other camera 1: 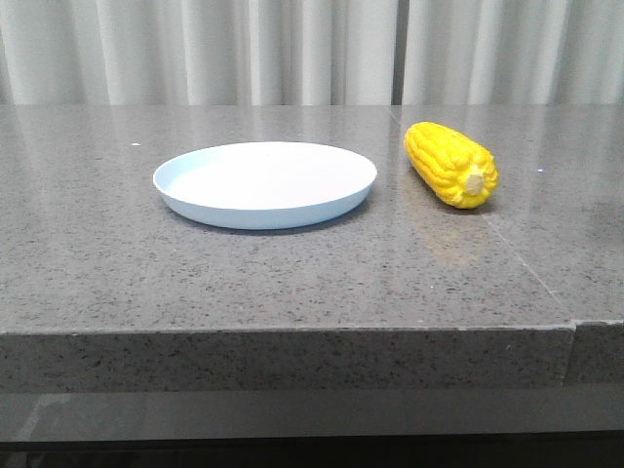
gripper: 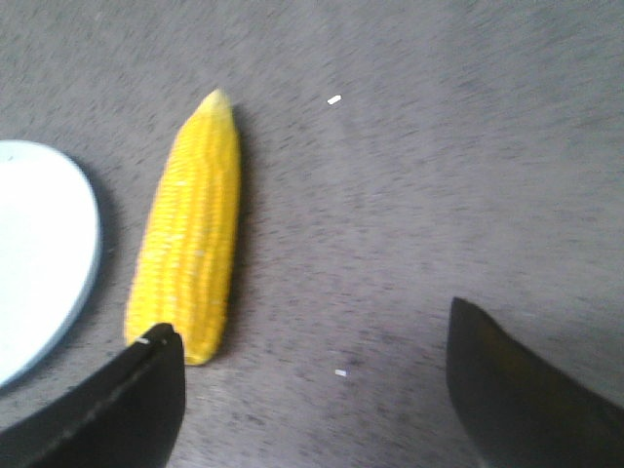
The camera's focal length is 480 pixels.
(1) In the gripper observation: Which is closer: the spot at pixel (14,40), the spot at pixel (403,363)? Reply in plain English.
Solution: The spot at pixel (403,363) is closest.
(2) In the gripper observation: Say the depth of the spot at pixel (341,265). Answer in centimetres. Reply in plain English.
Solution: 29.2 centimetres.
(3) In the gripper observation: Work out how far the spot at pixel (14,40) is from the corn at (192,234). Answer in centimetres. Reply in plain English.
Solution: Estimated: 31.3 centimetres.
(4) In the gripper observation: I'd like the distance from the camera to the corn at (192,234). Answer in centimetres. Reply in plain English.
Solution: Its depth is about 26.4 centimetres.
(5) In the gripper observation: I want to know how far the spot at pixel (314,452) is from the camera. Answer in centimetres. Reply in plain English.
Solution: I'd estimate 24.8 centimetres.
